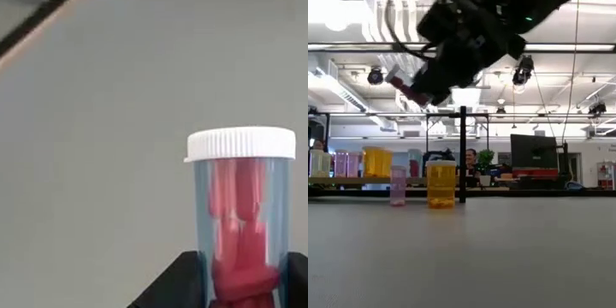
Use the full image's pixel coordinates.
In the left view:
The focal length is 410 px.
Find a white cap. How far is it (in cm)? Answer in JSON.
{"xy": [242, 144], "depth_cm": 8.9}
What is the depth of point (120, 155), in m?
0.313
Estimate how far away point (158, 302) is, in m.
0.075
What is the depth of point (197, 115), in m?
0.325
